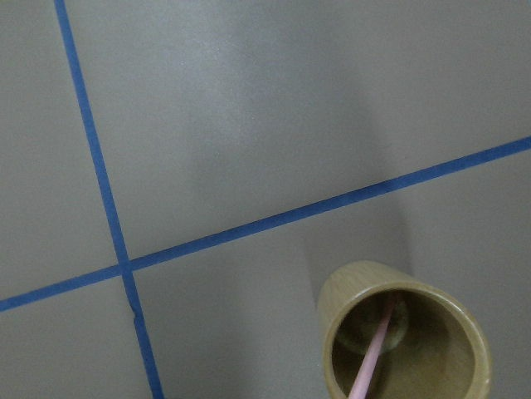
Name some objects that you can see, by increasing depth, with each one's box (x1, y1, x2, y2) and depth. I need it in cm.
1. pink stick: [348, 295, 397, 399], 20.7 cm
2. beige cup: [318, 261, 491, 399], 24.6 cm

